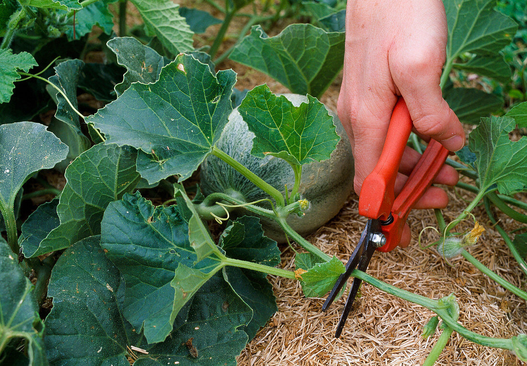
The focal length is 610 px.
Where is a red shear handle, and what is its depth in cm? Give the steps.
Location: (386, 167)
Edges: (370, 217), (403, 99)
Apparent size = sqrt((403 - 370)^2 + (217 - 99)^2) = 123 px
Real size ≈ 8.9 cm
Depth = focal length * real size / apparent size = 610 * 8.9 / 123 = 44.1 cm
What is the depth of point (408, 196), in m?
0.491
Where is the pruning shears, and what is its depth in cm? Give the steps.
Location: (387, 202)
Edges: (335, 335), (404, 101)
Apparent size = sqrt((404 - 335)^2 + (335 - 101)^2) = 244 px
Real size ≈ 18.1 cm
Depth = focal length * real size / apparent size = 610 * 18.1 / 244 = 45.2 cm
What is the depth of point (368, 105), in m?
0.478
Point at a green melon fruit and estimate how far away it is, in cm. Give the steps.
Location: (280, 174)
Edges: (206, 158), (351, 191)
Apparent size = sqrt((351 - 206)^2 + (191 - 158)^2) = 149 px
Real size ≈ 13.1 cm
Depth = focal length * real size / apparent size = 610 * 13.1 / 149 = 53.6 cm
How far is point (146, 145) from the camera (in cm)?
44.8
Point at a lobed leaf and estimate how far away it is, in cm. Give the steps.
Location: (153, 261)
Edges: (131, 194), (172, 329)
Apparent size = sqrt((172 - 131)^2 + (329 - 194)^2) = 141 px
Real size ≈ 10.2 cm
Depth = focal length * real size / apparent size = 610 * 10.2 / 141 = 44.1 cm
